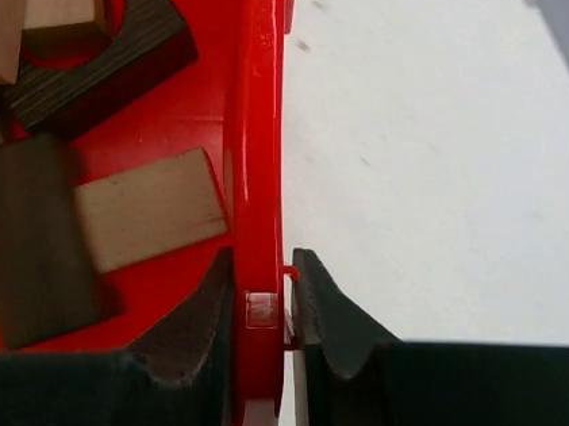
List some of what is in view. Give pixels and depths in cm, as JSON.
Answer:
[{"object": "pale plank", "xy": [147, 213], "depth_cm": 20.2}, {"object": "red bin", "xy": [260, 93], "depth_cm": 11.2}, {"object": "dark slab", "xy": [34, 242], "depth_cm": 18.3}]

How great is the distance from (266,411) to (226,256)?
1.65 inches

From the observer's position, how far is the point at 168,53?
7.97 inches

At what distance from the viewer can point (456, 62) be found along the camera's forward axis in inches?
12.18

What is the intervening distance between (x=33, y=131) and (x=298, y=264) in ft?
0.39

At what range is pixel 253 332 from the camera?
0.11 meters

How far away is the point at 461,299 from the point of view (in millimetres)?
309

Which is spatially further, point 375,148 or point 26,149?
point 375,148

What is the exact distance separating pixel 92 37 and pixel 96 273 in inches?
3.43

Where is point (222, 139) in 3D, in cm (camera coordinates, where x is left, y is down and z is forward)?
(2.6, -3.1, 22.2)

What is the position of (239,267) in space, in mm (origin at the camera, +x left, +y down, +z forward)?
(9, 11, 107)

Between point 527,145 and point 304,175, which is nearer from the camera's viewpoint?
point 304,175

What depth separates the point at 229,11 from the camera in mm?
222

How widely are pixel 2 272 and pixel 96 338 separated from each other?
0.04m

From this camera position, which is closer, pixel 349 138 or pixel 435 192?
pixel 349 138

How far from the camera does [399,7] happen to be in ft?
0.94

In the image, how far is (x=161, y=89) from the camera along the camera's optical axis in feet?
0.72

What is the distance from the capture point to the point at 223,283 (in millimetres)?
113
